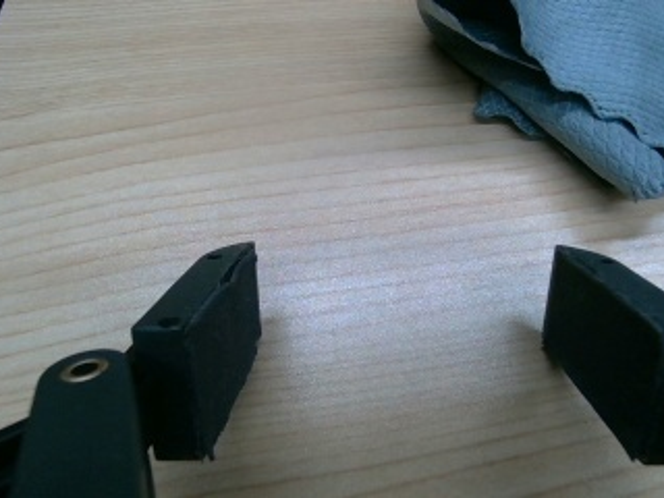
Can you tell if the cloth seen at (644, 94) is closer to the camera than pixel (600, 364)? Yes or no?
no
Can you tell if pixel (314, 117) is closer to the camera than pixel (189, 384)? Yes or no?
no
Can you tell if pixel (98, 57) is closer to the camera than pixel (478, 370)? Yes or no?
no
Can you tell if pixel (627, 436) is closer to the camera than pixel (513, 71)? Yes or no?
yes
Checking: how far is the cloth seen at (644, 94) from pixel (627, 436) in metres?
Measured point to point, the cloth seen at (644, 94) and pixel (627, 436) are 0.100 metres apart.
